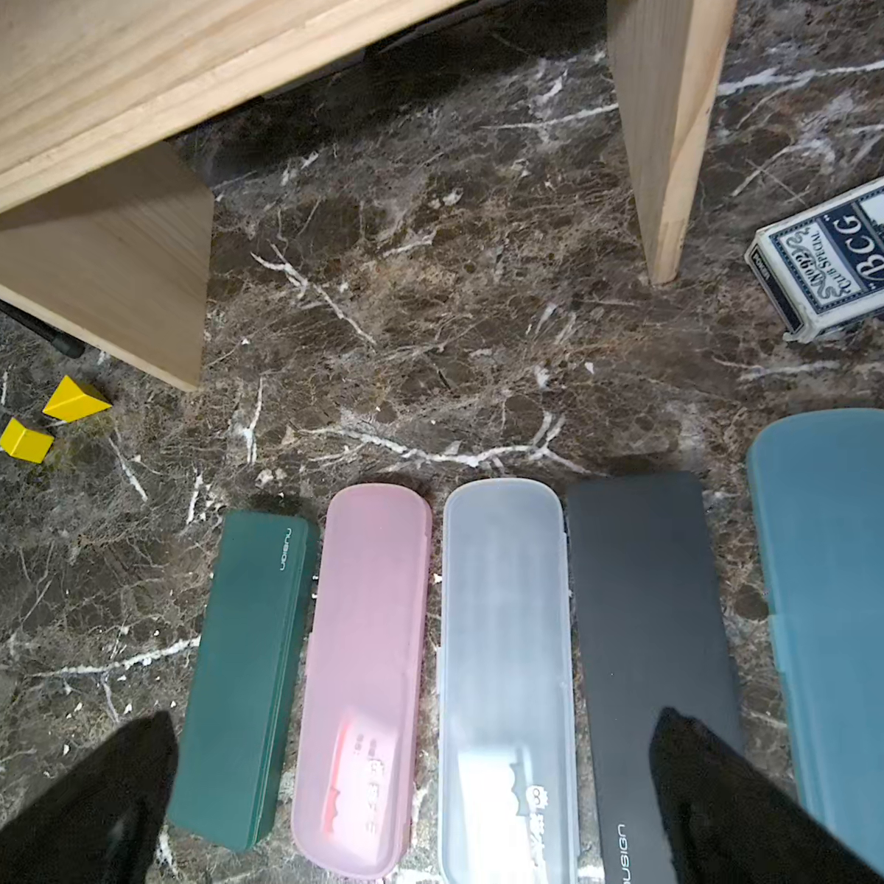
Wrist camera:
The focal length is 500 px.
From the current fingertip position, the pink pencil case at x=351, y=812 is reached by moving 1.3 inches to the left, 8.8 inches down and 4.5 inches forward.
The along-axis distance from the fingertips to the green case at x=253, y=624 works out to 7.7 inches.
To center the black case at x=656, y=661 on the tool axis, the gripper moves 5.0 inches to the right and 4.4 inches down.
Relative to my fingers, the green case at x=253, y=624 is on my left.
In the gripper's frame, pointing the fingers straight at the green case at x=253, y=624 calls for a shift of 4.2 inches to the left and 6.4 inches down.
